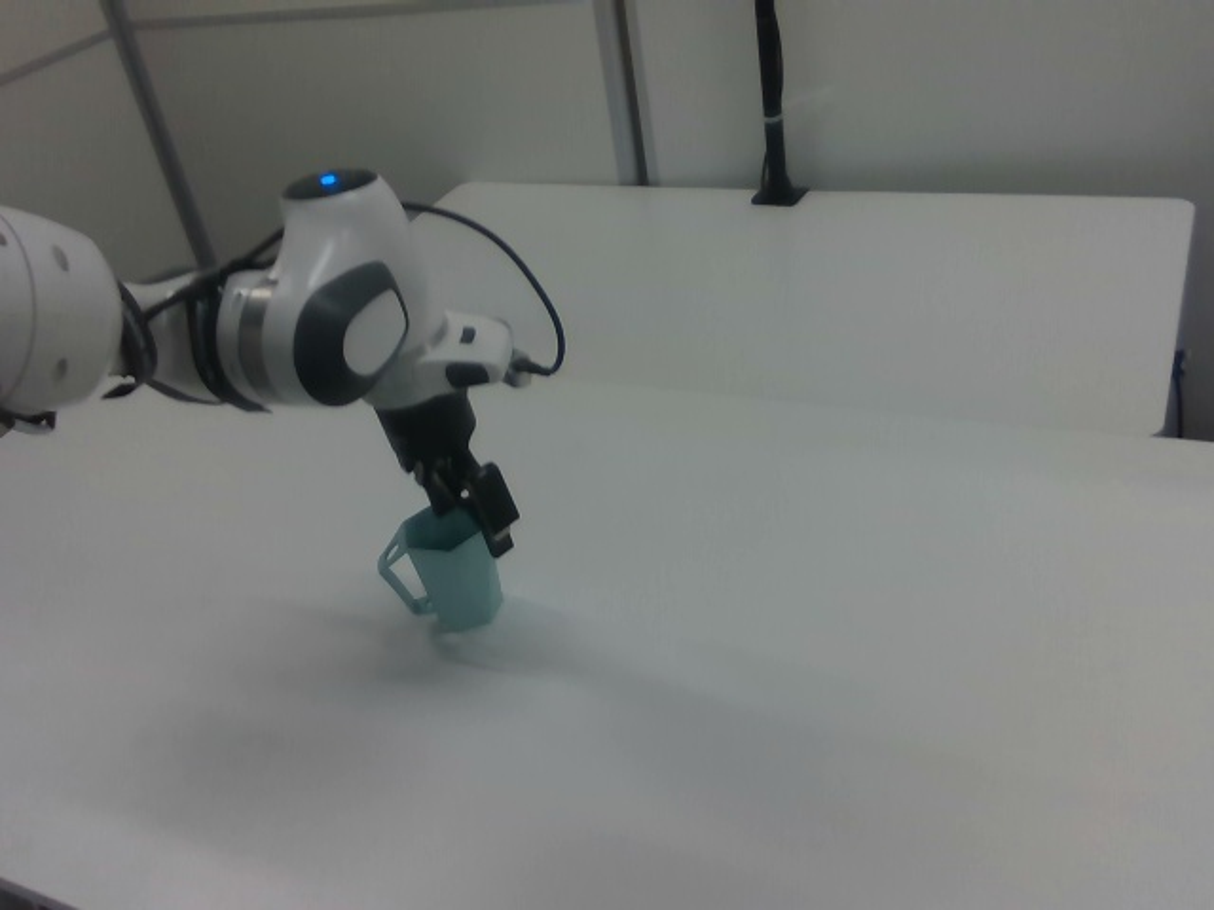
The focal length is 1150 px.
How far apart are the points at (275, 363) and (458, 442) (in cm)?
20.4
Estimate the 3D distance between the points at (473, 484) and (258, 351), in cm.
21.9
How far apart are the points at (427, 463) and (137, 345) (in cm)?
27.9
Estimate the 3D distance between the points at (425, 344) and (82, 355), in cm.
31.9
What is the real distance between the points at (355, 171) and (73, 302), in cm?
29.6
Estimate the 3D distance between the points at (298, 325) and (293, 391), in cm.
4.7
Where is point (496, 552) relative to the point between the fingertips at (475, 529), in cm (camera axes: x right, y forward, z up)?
2.3, -4.1, -1.7
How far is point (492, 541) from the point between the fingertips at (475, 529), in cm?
5.4
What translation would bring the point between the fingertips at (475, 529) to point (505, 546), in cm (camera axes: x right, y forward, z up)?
3.1, -4.4, -1.2
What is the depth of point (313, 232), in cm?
78.3
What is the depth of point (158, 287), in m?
0.793
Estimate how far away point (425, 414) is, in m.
0.903
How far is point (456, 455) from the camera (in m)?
0.935
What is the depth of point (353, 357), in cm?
77.4
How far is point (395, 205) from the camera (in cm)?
82.6
